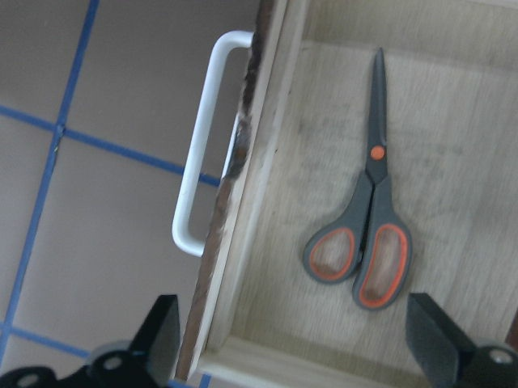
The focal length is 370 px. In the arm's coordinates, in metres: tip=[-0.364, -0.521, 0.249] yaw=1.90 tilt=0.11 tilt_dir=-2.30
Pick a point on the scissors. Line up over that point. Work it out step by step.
Scissors: at (369, 238)
Where the gripper would land: (286, 264)
Gap right in the picture ≈ 0.062 m
Gap up in the picture ≈ 0.022 m
Picture right, in the arm's axes = (cos(yaw), sin(yaw)) = (cos(1.90), sin(1.90)) = (-0.323, 0.946)
Picture up, in the arm's axes = (-sin(yaw), cos(yaw)) = (-0.946, -0.323)
Move = gap right · picture right + gap up · picture up = 0.062 · (-0.323, 0.946) + 0.022 · (-0.946, -0.323) = (-0.041, 0.052) m
Target = tip + move = (-0.364, -0.521) + (-0.041, 0.052) = (-0.405, -0.469) m
Distance to move = √((-0.041)² + 0.052²) = 0.066 m
Already lined up (within 0.02 m)? 0.066 ≥ 0.02, so no
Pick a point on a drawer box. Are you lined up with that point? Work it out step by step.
Drawer box: at (267, 326)
Where the gripper would land: (286, 264)
Gap right in the picture ≈ -0.016 m
Gap up in the picture ≈ -0.050 m
Picture right, in the arm's axes = (cos(yaw), sin(yaw)) = (cos(1.90), sin(1.90)) = (-0.323, 0.946)
Picture up, in the arm's axes = (-sin(yaw), cos(yaw)) = (-0.946, -0.323)
Move = gap right · picture right + gap up · picture up = -0.016 · (-0.323, 0.946) + (-0.050) · (-0.946, -0.323) = (0.052, 0.001) m
Target = tip + move = (-0.364, -0.521) + (0.052, 0.001) = (-0.312, -0.520) m
Distance to move = √(0.052² + 0.001²) = 0.052 m
Lined up (within 0.02 m)? 0.052 ≥ 0.02, so no
